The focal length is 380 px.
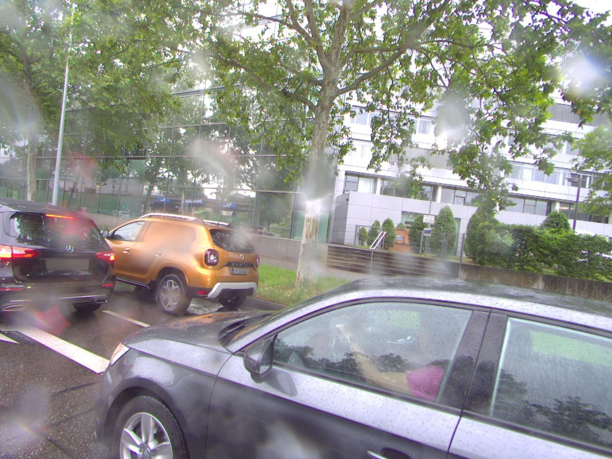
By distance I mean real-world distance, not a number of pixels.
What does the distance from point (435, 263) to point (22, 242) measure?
16733 mm

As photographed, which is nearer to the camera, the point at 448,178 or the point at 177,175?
the point at 177,175

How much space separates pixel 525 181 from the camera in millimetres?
46828

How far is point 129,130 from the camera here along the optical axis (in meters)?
17.4

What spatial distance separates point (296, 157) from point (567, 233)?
1097 centimetres

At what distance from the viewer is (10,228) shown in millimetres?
4283

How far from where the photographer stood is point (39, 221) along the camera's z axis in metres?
4.62

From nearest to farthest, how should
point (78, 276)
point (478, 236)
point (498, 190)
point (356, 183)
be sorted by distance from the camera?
point (78, 276)
point (498, 190)
point (478, 236)
point (356, 183)

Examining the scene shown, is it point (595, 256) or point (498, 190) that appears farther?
point (595, 256)

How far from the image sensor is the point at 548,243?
1541 centimetres

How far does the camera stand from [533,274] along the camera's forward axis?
50.1 feet

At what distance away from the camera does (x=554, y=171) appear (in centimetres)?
890

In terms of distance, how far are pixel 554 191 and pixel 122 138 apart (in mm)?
48818

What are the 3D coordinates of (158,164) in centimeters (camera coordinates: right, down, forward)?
(-1467, -619, 3688)

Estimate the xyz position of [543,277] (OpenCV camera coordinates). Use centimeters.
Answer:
(919, 178, 1511)

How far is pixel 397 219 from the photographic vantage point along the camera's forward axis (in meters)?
38.6

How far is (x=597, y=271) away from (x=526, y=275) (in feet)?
7.34

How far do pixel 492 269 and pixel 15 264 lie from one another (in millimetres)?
16156

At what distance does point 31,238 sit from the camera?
475cm

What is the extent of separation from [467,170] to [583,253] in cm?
939

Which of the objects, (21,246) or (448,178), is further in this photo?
(448,178)

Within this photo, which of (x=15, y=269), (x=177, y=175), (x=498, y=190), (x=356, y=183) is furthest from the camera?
(x=356, y=183)

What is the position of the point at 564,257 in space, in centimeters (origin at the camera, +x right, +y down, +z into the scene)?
(989, 103, 1503)
